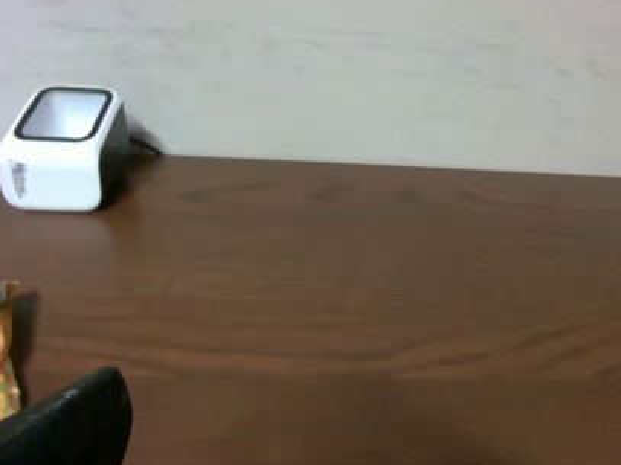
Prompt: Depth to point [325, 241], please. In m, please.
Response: 0.455 meters

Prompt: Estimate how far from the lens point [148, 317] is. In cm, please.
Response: 36.5 centimeters

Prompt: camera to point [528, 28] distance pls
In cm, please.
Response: 50.9 centimeters

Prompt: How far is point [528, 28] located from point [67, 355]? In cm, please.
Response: 52.1 centimeters

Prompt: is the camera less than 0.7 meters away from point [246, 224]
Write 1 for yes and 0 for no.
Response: 1

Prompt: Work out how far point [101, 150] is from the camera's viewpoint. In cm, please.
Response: 47.2 centimeters

